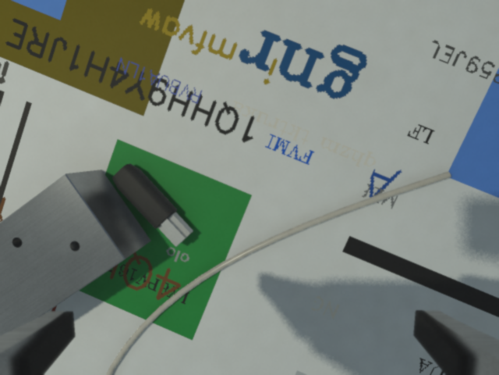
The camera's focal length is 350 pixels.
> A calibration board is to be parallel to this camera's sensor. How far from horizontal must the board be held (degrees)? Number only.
8
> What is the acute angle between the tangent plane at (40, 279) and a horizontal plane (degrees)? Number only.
0
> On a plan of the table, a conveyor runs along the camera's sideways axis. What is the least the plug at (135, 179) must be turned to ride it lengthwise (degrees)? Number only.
47
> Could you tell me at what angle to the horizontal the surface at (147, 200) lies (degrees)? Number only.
1
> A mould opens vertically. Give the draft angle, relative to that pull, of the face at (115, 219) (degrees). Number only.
0
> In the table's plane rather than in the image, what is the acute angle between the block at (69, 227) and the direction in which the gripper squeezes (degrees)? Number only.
34
